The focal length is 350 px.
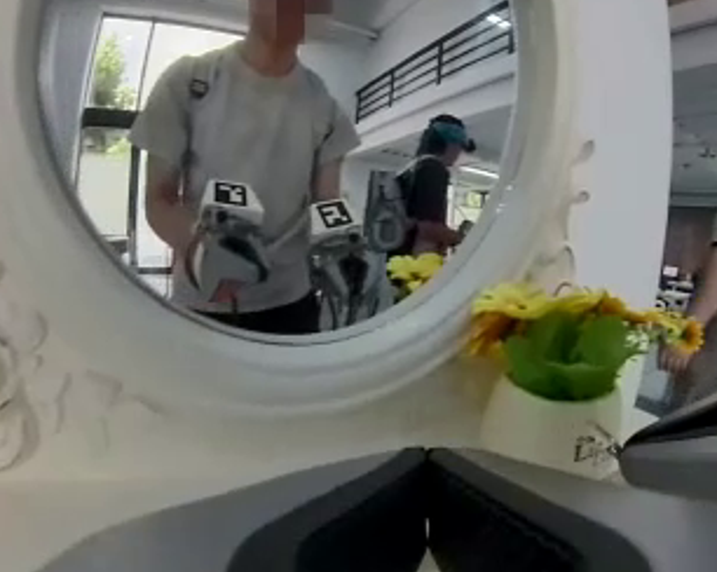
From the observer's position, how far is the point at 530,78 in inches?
13.06

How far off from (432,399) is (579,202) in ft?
0.921

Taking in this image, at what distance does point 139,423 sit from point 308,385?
0.128 m

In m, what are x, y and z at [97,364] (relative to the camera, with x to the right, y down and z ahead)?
(-0.177, 0.052, 0.216)

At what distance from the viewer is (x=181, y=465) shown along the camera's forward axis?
253mm

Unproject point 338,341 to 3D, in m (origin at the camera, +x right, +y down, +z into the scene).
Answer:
(-0.017, 0.046, 0.296)

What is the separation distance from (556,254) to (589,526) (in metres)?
0.355

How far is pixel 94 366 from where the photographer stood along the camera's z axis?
0.713ft

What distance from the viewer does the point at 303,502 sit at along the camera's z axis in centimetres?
7.7

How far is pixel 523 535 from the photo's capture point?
6.1cm

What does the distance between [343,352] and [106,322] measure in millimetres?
168

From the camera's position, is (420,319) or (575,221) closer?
(420,319)

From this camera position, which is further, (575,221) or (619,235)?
(619,235)

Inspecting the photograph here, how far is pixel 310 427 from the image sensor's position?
11.33 inches

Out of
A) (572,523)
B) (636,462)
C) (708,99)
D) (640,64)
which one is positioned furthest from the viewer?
(708,99)

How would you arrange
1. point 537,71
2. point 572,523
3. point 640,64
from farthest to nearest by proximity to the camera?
point 640,64 > point 537,71 > point 572,523

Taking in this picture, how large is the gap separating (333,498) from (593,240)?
1.470 feet

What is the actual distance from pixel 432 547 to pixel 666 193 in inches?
29.57

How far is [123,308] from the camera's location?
8.33 inches

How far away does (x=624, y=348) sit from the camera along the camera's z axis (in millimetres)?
208

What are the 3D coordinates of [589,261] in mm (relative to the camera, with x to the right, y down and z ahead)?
(292, -31, 390)

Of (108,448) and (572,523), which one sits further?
(108,448)

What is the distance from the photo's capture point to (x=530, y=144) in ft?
1.092
